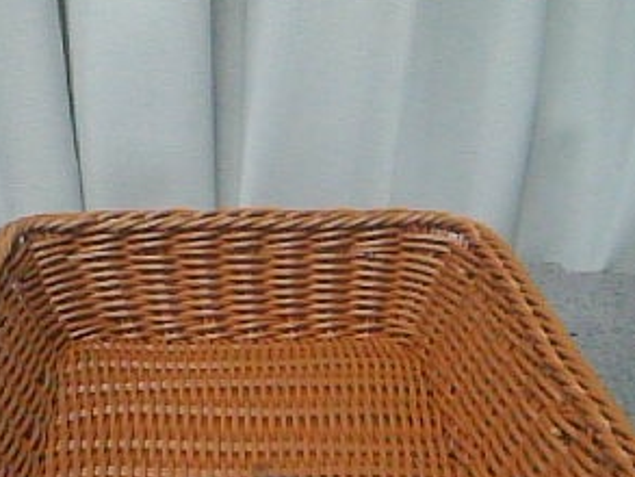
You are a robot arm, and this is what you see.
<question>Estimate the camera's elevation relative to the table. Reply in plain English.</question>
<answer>It's 251 millimeters up.</answer>
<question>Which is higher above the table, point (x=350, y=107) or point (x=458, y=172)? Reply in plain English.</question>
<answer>Point (x=350, y=107) is higher.</answer>
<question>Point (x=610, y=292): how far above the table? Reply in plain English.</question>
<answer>It's 0 millimeters up.</answer>
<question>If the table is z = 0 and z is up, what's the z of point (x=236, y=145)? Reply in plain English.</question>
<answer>Its height is 66 millimeters.</answer>
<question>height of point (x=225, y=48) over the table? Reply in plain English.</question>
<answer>It's 124 millimeters up.</answer>
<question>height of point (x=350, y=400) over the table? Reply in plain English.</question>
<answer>It's 15 millimeters up.</answer>
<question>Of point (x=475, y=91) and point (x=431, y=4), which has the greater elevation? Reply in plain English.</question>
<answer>It's point (x=431, y=4).</answer>
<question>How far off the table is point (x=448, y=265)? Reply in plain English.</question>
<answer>Its height is 54 millimeters.</answer>
